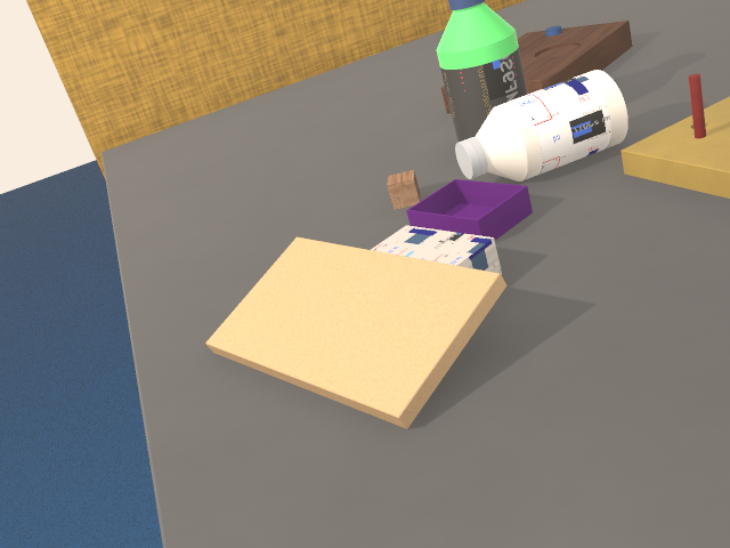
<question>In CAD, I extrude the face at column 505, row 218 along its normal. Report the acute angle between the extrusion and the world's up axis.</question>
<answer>approx. 90 deg</answer>
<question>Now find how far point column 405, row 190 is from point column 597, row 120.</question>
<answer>approx. 15.7 cm</answer>
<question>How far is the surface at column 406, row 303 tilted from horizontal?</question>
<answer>approx. 18 deg</answer>
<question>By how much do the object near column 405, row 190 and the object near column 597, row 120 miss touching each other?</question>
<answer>approx. 3.8 cm</answer>
